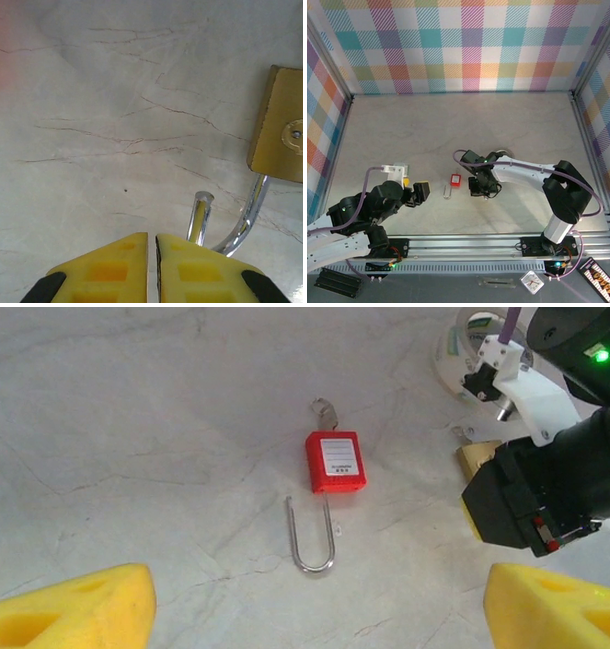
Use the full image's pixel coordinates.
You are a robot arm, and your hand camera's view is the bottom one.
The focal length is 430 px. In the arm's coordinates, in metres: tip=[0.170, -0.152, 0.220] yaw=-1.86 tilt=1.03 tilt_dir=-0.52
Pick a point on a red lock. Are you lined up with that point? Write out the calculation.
Red lock: at (335, 463)
Going straight down, the gripper lands at: (199, 647)
Gap right in the image ≈ 0.083 m
Gap up in the image ≈ 0.126 m
Image right, in the arm's axes = (cos(yaw), sin(yaw)) = (cos(-1.86), sin(-1.86)) = (-0.285, -0.958)
Image up, in the arm's axes = (-sin(yaw), cos(yaw)) = (0.958, -0.285)
Move = gap right × image right + gap up × image up = 0.083 × (-0.285, -0.958) + 0.126 × (0.958, -0.285) = (0.097, -0.115) m
New position = tip + move = (0.170, -0.152) + (0.097, -0.115) = (0.267, -0.267) m
Distance to move = √(0.097² + (-0.115)²) = 0.150 m
Lined up (within 0.02 m)? 0.150 ≥ 0.02, so no
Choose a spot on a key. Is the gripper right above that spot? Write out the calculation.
Key: at (323, 409)
Going straight down, the gripper lands at: (199, 647)
Gap right in the image ≈ 0.080 m
Gap up in the image ≈ 0.184 m
Image right, in the arm's axes = (cos(yaw), sin(yaw)) = (cos(-1.86), sin(-1.86)) = (-0.285, -0.958)
Image up, in the arm's axes = (-sin(yaw), cos(yaw)) = (0.958, -0.285)
Move = gap right × image right + gap up × image up = 0.080 × (-0.285, -0.958) + 0.184 × (0.958, -0.285) = (0.153, -0.129) m
New position = tip + move = (0.170, -0.152) + (0.153, -0.129) = (0.323, -0.281) m
Distance to move = √(0.153² + (-0.129)²) = 0.200 m
Lined up (within 0.02 m)? 0.200 ≥ 0.02, so no
